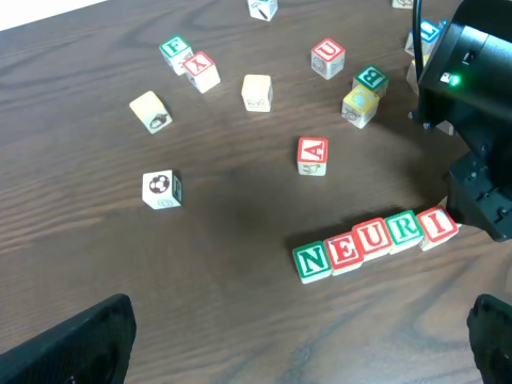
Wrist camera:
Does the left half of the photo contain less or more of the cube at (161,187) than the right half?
more
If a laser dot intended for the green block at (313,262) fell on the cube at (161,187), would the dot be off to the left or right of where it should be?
left
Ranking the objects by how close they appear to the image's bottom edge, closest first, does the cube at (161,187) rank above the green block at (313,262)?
no
